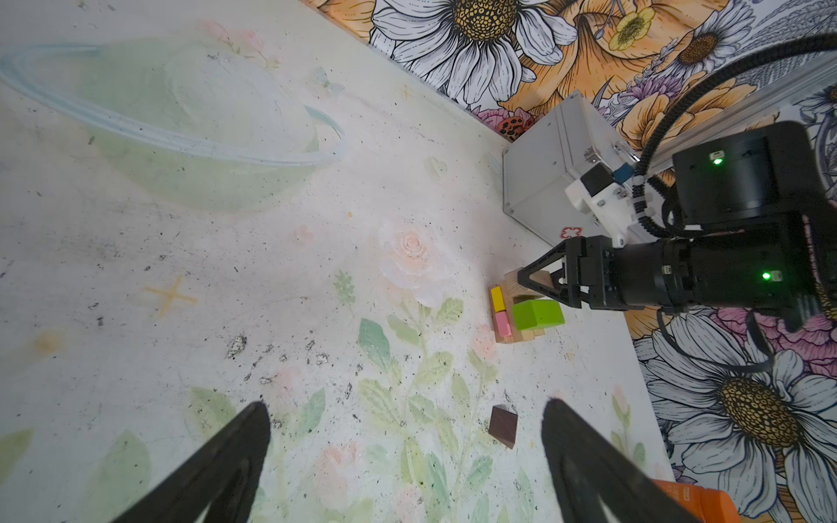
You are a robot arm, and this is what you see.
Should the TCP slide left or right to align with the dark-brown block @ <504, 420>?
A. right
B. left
A.
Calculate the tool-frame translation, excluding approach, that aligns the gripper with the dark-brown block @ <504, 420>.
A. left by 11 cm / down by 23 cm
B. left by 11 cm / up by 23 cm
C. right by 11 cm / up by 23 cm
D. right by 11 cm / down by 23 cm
D.
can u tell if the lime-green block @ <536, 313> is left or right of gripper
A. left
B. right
B.
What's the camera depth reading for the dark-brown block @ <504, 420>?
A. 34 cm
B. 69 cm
A.
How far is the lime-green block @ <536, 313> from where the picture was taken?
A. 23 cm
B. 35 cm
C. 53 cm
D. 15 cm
B.
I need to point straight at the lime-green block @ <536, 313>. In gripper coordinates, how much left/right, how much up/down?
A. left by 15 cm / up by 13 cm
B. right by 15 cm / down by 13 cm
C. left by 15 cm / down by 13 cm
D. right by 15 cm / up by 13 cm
B.
